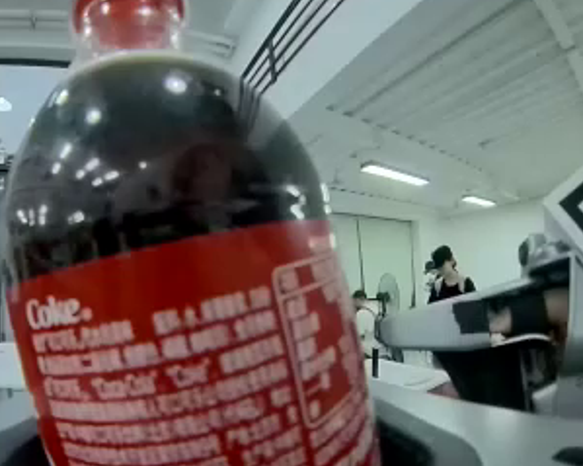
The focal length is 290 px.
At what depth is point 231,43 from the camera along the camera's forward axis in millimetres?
4266

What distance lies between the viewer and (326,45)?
7.584 feet

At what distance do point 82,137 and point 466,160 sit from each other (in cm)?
527.8

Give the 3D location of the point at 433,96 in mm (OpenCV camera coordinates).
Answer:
(1499, -1384, 2874)

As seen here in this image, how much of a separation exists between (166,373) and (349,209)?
19.446 ft

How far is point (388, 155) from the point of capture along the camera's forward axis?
393.9 cm

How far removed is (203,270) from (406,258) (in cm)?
706.0

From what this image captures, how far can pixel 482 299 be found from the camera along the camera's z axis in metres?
0.159

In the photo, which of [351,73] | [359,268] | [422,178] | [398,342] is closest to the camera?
[398,342]

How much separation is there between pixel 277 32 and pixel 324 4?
82.0 centimetres

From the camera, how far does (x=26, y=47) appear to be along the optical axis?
9.073 feet

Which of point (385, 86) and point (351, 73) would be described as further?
point (385, 86)

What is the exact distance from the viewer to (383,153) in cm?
385.4

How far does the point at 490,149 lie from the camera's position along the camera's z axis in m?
4.098

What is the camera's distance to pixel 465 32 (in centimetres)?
202.4

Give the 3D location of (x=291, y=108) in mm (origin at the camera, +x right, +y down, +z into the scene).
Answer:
(28, -1195, 2743)

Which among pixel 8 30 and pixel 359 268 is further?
pixel 359 268

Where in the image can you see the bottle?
(184, 336)
